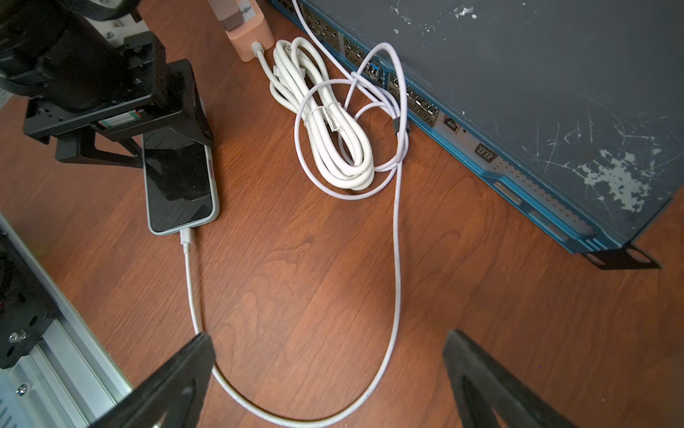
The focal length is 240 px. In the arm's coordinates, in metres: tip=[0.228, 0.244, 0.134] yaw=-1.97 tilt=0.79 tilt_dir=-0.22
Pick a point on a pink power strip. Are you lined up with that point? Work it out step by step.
Pink power strip: pixel (248, 40)
Spot straight below the gripper: (360, 319)
Gap right in the picture ≈ -0.124 m
Gap up in the picture ≈ 0.291 m
Picture right, in the arm's axes = (cos(yaw), sin(yaw)) = (cos(-1.97), sin(-1.97)) = (-0.389, -0.921)
Picture up, in the arm's axes = (-sin(yaw), cos(yaw)) = (0.921, -0.389)
Move = gap right × picture right + gap up × picture up = -0.124 × (-0.389, -0.921) + 0.291 × (0.921, -0.389) = (0.316, 0.001) m
Target = tip + move = (0.228, 0.244) + (0.316, 0.001) = (0.544, 0.245) m
Distance to move = √(0.316² + 0.001²) = 0.316 m
Lined up (within 0.02 m)? 0.316 ≥ 0.02, so no
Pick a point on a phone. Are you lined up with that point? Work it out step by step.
Phone: pixel (177, 185)
Spot straight below the gripper: (360, 319)
Gap right in the picture ≈ -0.192 m
Gap up in the picture ≈ 0.123 m
Picture right, in the arm's axes = (cos(yaw), sin(yaw)) = (cos(-1.97), sin(-1.97)) = (-0.389, -0.921)
Picture up, in the arm's axes = (-sin(yaw), cos(yaw)) = (0.921, -0.389)
Move = gap right × picture right + gap up × picture up = -0.192 × (-0.389, -0.921) + 0.123 × (0.921, -0.389) = (0.188, 0.129) m
Target = tip + move = (0.228, 0.244) + (0.188, 0.129) = (0.416, 0.373) m
Distance to move = √(0.188² + 0.129²) = 0.228 m
Lined up (within 0.02 m)? 0.228 ≥ 0.02, so no
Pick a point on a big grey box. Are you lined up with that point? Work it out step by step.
Big grey box: pixel (517, 93)
Spot straight below the gripper: (360, 319)
Gap right in the picture ≈ 0.132 m
Gap up in the picture ≈ 0.161 m
Picture right, in the arm's axes = (cos(yaw), sin(yaw)) = (cos(-1.97), sin(-1.97)) = (-0.389, -0.921)
Picture up, in the arm's axes = (-sin(yaw), cos(yaw)) = (0.921, -0.389)
Move = gap right × picture right + gap up × picture up = 0.132 × (-0.389, -0.921) + 0.161 × (0.921, -0.389) = (0.097, -0.184) m
Target = tip + move = (0.228, 0.244) + (0.097, -0.184) = (0.325, 0.060) m
Distance to move = √(0.097² + (-0.184)²) = 0.208 m
Lined up (within 0.02 m)? 0.208 ≥ 0.02, so no
